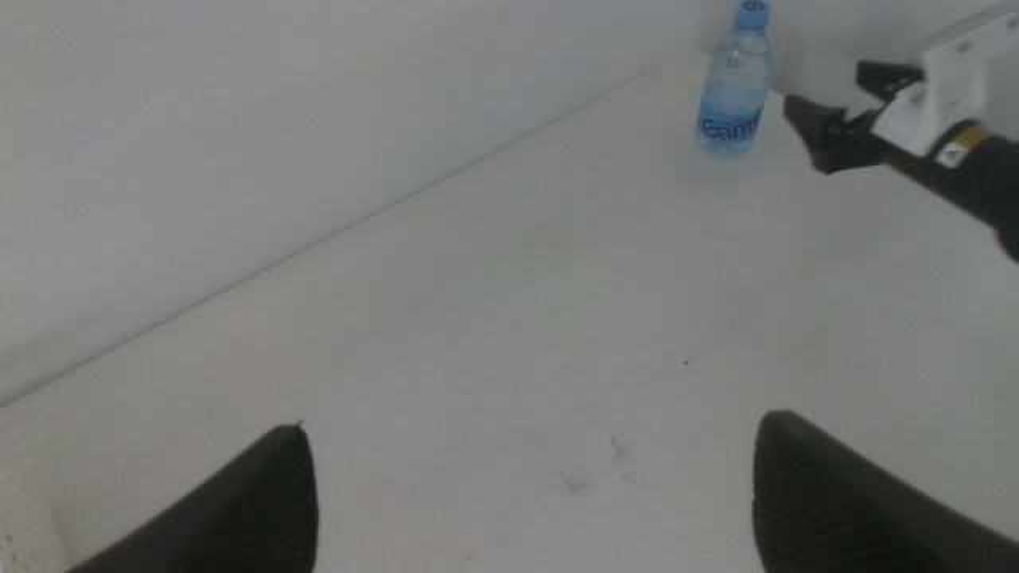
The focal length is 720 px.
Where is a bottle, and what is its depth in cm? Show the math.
Location: (736, 96)
Opposite edges: (709, 70), (769, 85)
Size in the image = √((769 − 709)² + (85 − 70)²) = 62 px
Actual size ≈ 6.3 cm
Distance from the camera = focal length × actual size ÷ size in the image = 720 × 6.3 ÷ 62 = 73.2 cm
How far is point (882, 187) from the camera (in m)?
0.75
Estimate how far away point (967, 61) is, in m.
0.49
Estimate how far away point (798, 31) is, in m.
0.95
